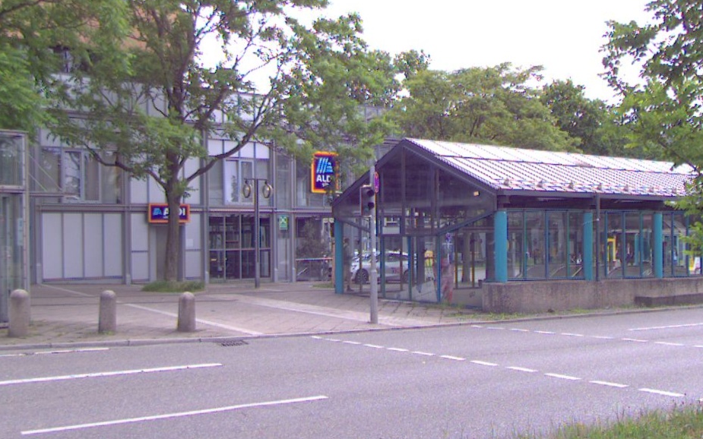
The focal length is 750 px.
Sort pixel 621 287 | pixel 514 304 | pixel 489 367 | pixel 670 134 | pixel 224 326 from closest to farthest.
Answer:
pixel 670 134 < pixel 489 367 < pixel 224 326 < pixel 514 304 < pixel 621 287

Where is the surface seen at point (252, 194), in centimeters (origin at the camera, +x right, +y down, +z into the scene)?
(-366, -86, 2774)

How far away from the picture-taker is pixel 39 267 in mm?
27698

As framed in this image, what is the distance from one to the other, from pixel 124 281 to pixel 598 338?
18851mm

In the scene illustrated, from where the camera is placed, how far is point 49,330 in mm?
13195

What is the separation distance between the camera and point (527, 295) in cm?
1904

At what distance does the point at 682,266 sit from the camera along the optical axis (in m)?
24.1

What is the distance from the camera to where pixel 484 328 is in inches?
564

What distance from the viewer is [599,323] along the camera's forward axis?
15.1 metres

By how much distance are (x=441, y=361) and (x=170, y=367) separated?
354 cm

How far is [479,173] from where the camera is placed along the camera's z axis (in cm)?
1931

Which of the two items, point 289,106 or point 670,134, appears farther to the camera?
point 289,106

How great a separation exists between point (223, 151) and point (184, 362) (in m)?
22.9

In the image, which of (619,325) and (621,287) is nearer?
(619,325)

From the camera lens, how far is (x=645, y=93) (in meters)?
4.87

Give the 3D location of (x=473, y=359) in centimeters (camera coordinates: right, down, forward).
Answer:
(162, 180, 993)

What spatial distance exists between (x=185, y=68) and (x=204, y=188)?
826cm

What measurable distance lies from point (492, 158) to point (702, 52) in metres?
17.2

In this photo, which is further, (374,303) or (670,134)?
(374,303)

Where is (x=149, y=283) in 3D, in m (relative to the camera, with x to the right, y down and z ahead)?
(-6.76, 2.07, 25.03)

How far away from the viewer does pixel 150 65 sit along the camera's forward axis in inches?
959

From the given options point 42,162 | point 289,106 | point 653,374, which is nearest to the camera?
point 653,374

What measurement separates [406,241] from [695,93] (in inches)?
637
